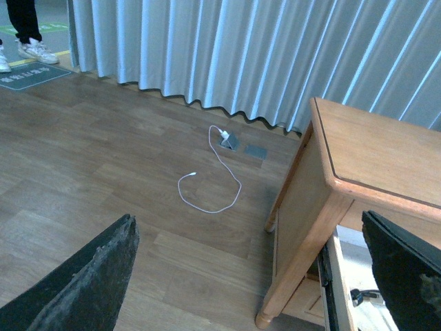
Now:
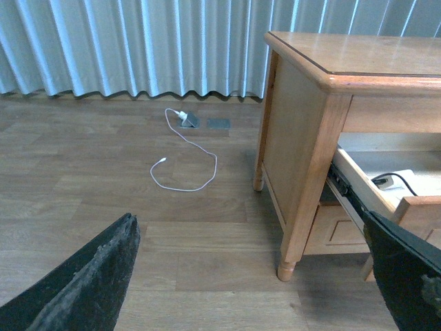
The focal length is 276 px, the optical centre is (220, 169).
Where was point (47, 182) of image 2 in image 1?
[91, 165]
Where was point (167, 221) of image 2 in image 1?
[176, 234]
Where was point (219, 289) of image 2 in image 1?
[199, 314]
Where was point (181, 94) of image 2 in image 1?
[231, 112]
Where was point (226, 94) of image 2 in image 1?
[272, 123]
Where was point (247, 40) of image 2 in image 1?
[307, 80]
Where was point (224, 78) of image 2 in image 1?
[275, 109]
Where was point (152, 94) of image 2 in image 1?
[205, 105]
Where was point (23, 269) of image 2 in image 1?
[49, 237]
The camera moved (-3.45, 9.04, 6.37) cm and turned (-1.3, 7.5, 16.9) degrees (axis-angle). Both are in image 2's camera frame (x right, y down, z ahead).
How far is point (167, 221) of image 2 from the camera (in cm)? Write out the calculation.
In image 1: (176, 234)
Lens distortion: small
Without the rotation = (176, 234) rotated by (1.3, -7.5, -16.9) degrees = (159, 245)
Shift in y = 245 - 221 = 24 px
Pixels from centre = 245 - 169 = 76 px
Depth = (focal length · move down - pixels from centre · move ahead) / shift = (276 · 9.04 - 76 · 6.37) / 24 = (2495.04 - 484.12) / 24 = 2010.92 / 24 = 83.8 cm
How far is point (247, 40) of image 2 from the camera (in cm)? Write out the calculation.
In image 1: (307, 80)
Lens distortion: small
Without the rotation = (307, 80) rotated by (1.3, -7.5, -16.9) degrees = (240, 60)
Shift in y = 60 - 40 = 20 px
Pixels from centre = 60 - 169 = -109 px
Depth = (focal length · move down - pixels from centre · move ahead) / shift = (276 · 9.04 - (-109) · 6.37) / 20 = (2495.04 - (-694.33)) / 20 = 3189.37 / 20 = 159.5 cm
